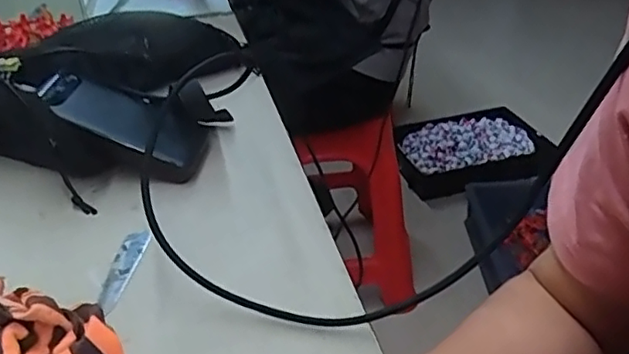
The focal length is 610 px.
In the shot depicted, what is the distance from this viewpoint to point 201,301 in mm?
429

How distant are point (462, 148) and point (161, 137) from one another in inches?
52.82

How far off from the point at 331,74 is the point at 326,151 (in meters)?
0.142

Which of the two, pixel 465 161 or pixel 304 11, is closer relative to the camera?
pixel 304 11

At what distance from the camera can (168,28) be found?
785 mm

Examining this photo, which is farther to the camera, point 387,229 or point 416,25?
point 387,229

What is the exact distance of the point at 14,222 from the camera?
1.734 ft

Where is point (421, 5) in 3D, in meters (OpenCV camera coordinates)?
(0.190, -0.305, 1.082)

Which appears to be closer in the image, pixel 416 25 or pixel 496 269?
pixel 416 25

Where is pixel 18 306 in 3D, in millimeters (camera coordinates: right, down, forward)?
(-194, 85, 398)

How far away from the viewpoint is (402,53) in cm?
109.7

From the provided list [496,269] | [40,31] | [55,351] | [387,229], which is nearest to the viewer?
[55,351]

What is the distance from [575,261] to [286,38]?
2.748 feet

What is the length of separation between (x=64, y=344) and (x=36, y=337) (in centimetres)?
2.9

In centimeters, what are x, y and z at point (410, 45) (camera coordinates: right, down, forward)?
(17.5, -23.8, 110.8)

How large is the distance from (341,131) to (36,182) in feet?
2.030

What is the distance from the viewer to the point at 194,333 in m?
0.408

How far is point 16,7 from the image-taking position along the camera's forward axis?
116.1 centimetres

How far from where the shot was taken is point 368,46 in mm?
1062

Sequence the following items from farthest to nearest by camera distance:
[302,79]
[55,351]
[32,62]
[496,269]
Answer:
[496,269]
[302,79]
[32,62]
[55,351]

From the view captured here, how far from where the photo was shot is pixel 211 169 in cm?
58.6

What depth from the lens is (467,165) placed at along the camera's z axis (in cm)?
177.5

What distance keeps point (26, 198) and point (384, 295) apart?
974 millimetres
